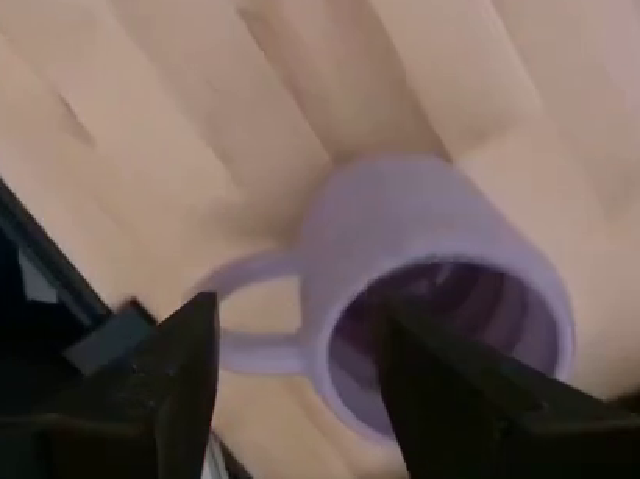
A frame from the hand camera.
Q: Suppose a gust pushed the purple mug @ (406, 234) leftward in the camera's view. Would that bring it nearer to the handle @ (253, 353) side to side?
A: yes
Q: Starting at the handle @ (253, 353) and applying the offset to the purple mug @ (406, 234) twice, on which side of the purple mug @ (406, 234) do you land, left or right?
A: right
